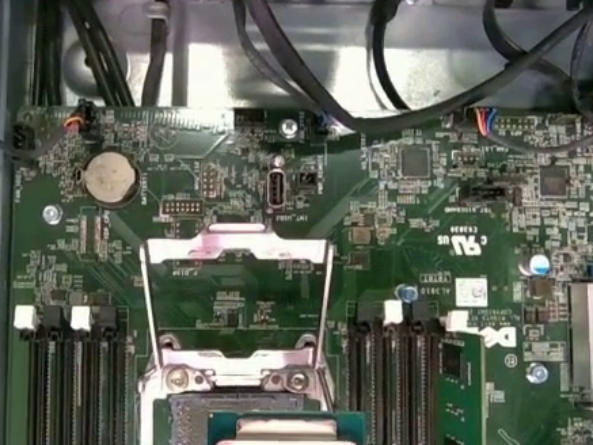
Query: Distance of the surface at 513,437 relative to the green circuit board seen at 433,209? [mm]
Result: 97 mm
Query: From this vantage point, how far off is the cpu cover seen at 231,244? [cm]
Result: 21.3 cm
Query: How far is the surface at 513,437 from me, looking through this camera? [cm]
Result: 21.7 cm
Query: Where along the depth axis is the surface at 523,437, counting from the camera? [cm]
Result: 21.8 cm
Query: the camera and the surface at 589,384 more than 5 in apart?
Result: yep
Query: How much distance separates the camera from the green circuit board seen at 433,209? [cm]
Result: 22.5 cm
